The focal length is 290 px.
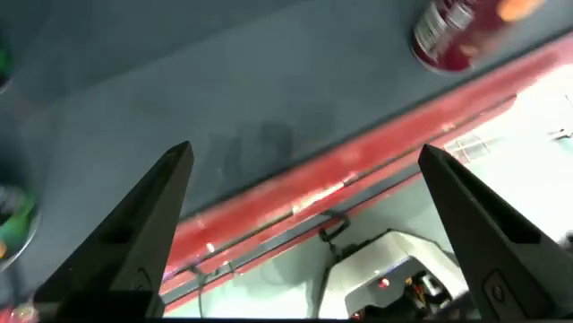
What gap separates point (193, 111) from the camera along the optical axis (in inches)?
9.88

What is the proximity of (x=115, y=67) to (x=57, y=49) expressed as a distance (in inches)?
2.36

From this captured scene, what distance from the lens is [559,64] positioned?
11.41 inches

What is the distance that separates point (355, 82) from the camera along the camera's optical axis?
0.259 m

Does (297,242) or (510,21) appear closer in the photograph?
(510,21)

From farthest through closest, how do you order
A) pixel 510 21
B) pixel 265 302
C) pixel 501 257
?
pixel 265 302 > pixel 510 21 > pixel 501 257

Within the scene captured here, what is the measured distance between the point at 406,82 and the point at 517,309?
223mm

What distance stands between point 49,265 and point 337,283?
830 mm

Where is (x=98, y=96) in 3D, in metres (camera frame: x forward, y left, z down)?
(0.255, 0.163, -0.061)

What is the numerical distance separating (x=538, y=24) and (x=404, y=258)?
78.0 cm

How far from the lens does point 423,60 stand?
0.265m

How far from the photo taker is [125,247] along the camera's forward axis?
7.7cm

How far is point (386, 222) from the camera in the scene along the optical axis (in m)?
1.165

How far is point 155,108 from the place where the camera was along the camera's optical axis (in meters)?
0.252

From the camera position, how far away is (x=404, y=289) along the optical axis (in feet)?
3.026

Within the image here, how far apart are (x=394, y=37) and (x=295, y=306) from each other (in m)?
1.002

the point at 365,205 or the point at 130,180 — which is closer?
the point at 130,180

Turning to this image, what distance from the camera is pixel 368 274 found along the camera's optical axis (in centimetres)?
91.2

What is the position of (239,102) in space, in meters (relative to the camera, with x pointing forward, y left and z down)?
(0.254, 0.040, -0.055)

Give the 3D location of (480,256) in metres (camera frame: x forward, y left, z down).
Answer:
(0.087, -0.057, 0.026)

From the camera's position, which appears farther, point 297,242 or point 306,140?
point 297,242

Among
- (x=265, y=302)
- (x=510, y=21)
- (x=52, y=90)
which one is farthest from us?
(x=265, y=302)

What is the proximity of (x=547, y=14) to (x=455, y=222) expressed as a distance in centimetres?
31.0
